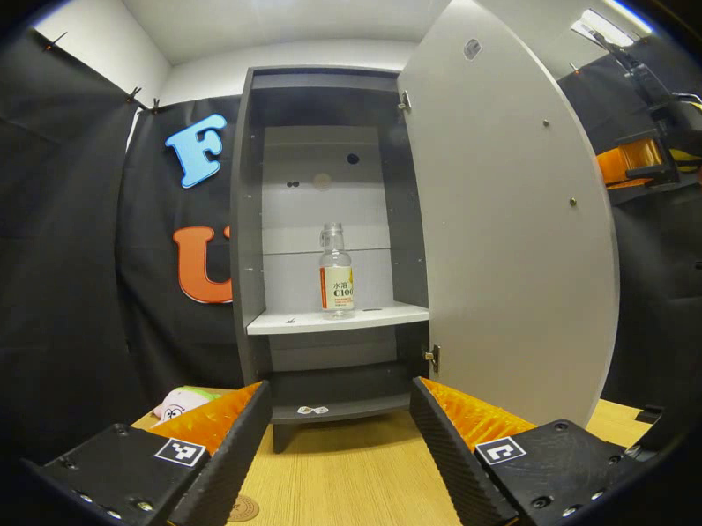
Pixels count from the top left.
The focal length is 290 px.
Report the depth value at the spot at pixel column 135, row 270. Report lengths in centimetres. 77.9 cm
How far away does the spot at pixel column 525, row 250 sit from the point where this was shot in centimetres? 27.0 cm
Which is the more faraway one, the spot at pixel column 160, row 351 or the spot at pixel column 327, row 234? the spot at pixel column 160, row 351
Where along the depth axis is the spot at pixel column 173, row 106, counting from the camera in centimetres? 86.5 cm
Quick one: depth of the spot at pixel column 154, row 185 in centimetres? 83.5 cm
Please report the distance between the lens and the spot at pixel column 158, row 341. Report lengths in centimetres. 80.3 cm
